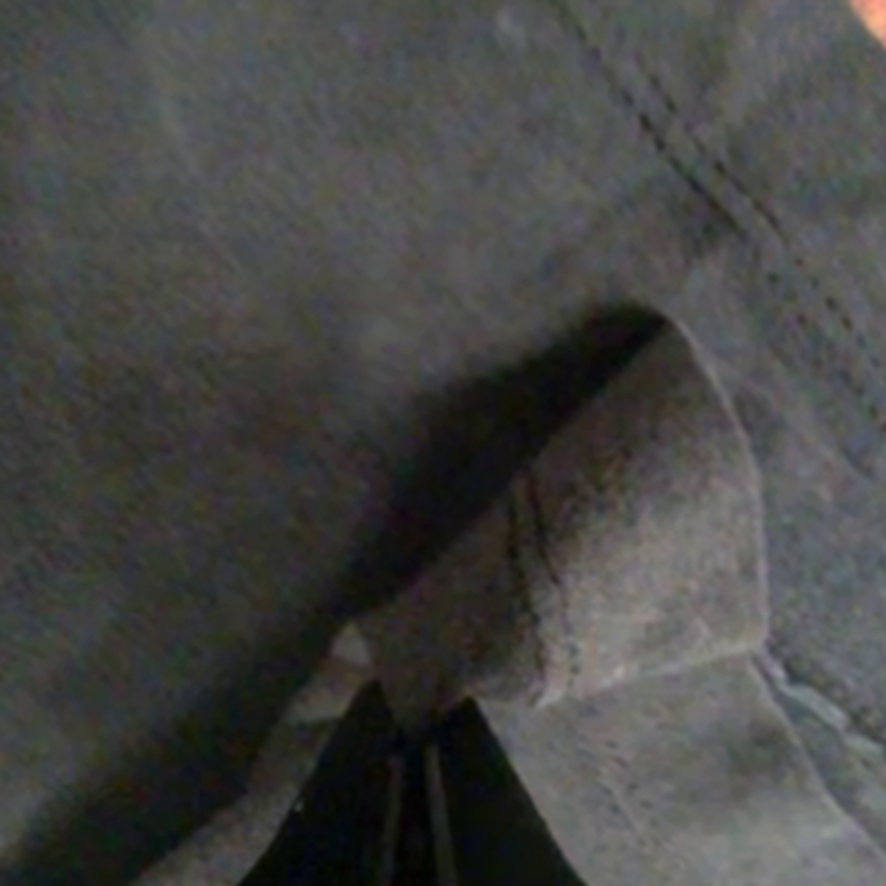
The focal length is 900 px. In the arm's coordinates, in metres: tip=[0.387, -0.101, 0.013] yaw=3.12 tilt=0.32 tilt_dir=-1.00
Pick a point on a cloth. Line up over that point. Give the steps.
Cloth: at (122, 235)
Where the gripper would land: (442, 643)
Error right in the image ≈ -0.042 m
Error up in the image ≈ 0.052 m
Image right, in the arm's axes = (cos(yaw), sin(yaw)) = (cos(3.12), sin(3.12)) = (-1.000, 0.022)
Image up, in the arm's axes = (-sin(yaw), cos(yaw)) = (-0.022, -1.000)
Move = error right × image right + error up × image up = -0.042 × (-1.000, 0.022) + 0.052 × (-0.022, -1.000) = (0.041, -0.053) m
Target = tip + move = (0.387, -0.101) + (0.041, -0.053) = (0.428, -0.154) m
Distance to move = √(0.041² + (-0.053)²) = 0.067 m
Lined up to begin with (within 0.02 m)? 0.067 ≥ 0.02, so no
